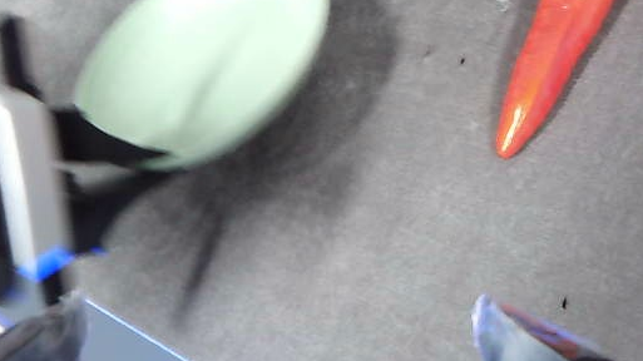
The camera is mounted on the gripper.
[INFO] horizontal and vertical gripper correction for the carrot at column 558, row 35: Right: 0.154 m / up: 0.044 m
[INFO] the plate at column 207, row 48 sideways distance from gripper: Left: 0.058 m
[INFO] Cam view up-or-down from the gripper axis for the plate at column 207, row 48: Up
[INFO] depth reading for the plate at column 207, row 48: 0.425 m
[INFO] the carrot at column 558, row 35 forward separation from fingertips along the gripper's axis: 0.215 m
